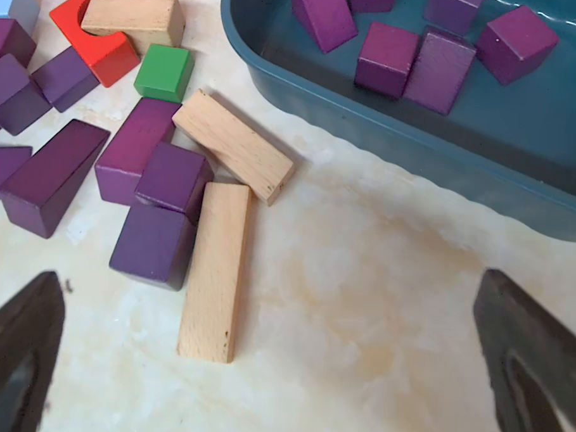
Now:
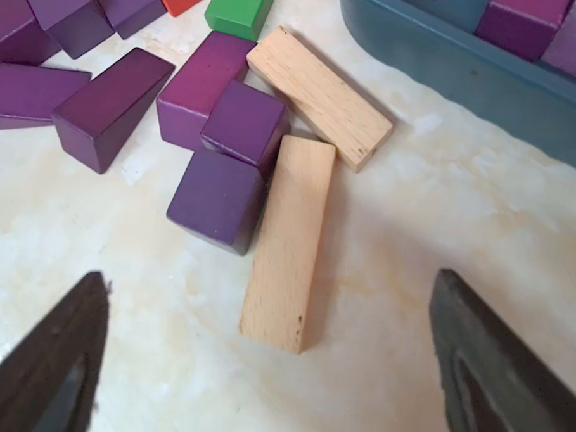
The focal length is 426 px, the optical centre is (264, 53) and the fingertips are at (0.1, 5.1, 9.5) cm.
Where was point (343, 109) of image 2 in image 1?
[254, 155]
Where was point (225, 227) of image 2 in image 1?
[160, 268]
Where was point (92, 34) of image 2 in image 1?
[31, 111]
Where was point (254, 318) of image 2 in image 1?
[189, 340]
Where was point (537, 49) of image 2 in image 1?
[398, 89]
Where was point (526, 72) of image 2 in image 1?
[371, 117]
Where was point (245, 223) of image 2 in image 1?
[177, 262]
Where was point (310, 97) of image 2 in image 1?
[227, 148]
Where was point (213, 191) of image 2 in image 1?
[148, 239]
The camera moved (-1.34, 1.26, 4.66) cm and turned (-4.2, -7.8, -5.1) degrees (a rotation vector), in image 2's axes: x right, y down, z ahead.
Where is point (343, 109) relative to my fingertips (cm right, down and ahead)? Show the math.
Match in image 1: (254, 155)
Lens distortion: small
Without the rotation = (254, 155) rotated by (4.2, 7.8, 5.1) degrees = (304, 124)
Shift in x = 304 − 343 = -39 px
Pixels from centre = 304 − 264 = 40 px
Depth = (focal length × move right − pixels from centre × move ahead) / shift = (426 × (-1.34) − 40 × 4.66) / (-39) = (-570.84 − 186.4) / (-39) = -757.24 / (-39) = 19.4 cm
Right of the camera ≈ 3.6 cm
Down from the camera ≈ 2.4 cm
Offset = (right, down, depth) − fingertips = (3.6, 2.4, 19.4) − (0.1, 5.1, 9.5) = (3.5, -2.7, 9.9) cm
Between the fingers? no
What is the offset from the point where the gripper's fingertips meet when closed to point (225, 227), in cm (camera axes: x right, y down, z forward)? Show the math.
Match in image 1: (160, 268)
Lens distortion: small
Without the rotation = (160, 268) rotated by (4.2, 7.8, 5.1) degrees = (206, 218)
Shift in x = 206 − 225 = -19 px
Pixels from centre = 206 − 264 = -58 px
Depth = (focal length × move right − pixels from centre × move ahead) / shift = (426 × (-1.34) − (-58) × 4.66) / (-19) = (-570.84 − (-270.28)) / (-19) = -300.56 / (-19) = 15.8 cm
Right of the camera ≈ -1.5 cm
Down from the camera ≈ 6.0 cm
Offset = (right, down, depth) − fingertips = (-1.5, 6.0, 15.8) − (0.1, 5.1, 9.5) = (-1.6, 0.9, 6.3) cm
Between the fingers? no
